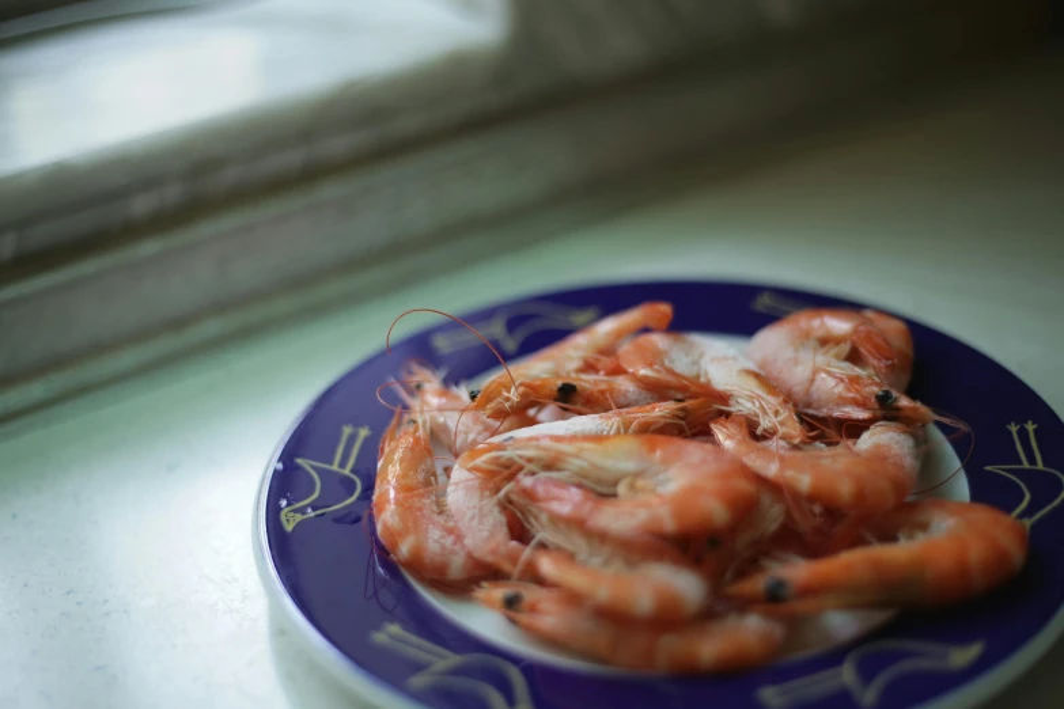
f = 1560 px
camera range to the orange shrimp near column 636, row 637:
37.4 centimeters
the pile of cooked shrimp near column 682, row 488 end-to-end length:
17.0 centimeters
